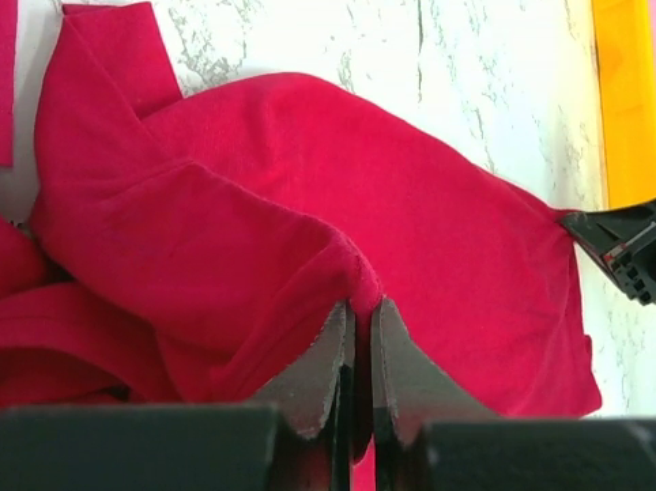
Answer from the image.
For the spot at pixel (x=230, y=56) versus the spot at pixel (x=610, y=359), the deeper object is the spot at pixel (x=610, y=359).
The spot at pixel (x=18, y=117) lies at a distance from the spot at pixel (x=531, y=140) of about 41.6 centimeters.
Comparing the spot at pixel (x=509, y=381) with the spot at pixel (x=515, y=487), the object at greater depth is the spot at pixel (x=509, y=381).
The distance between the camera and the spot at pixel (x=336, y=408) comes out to 7.7 centimeters.
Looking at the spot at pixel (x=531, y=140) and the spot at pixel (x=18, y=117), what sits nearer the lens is the spot at pixel (x=18, y=117).
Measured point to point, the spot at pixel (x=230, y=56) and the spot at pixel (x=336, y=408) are 25.4 centimeters apart.
